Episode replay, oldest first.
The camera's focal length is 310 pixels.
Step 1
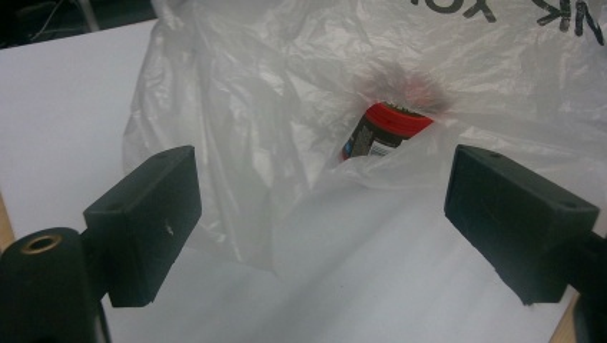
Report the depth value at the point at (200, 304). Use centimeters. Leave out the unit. 18.7
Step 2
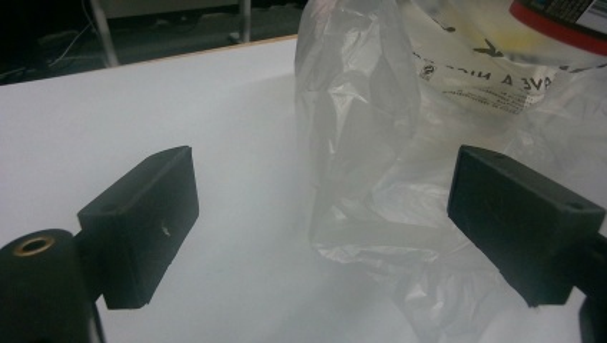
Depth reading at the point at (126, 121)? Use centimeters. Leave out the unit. 30.1
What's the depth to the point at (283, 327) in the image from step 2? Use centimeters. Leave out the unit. 18.8
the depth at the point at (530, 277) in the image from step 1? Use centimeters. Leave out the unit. 7.4
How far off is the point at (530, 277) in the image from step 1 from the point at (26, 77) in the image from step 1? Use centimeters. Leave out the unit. 40.8
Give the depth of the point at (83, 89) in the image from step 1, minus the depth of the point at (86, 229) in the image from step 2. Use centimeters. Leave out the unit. 23.5
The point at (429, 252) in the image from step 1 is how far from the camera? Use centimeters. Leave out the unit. 22.9
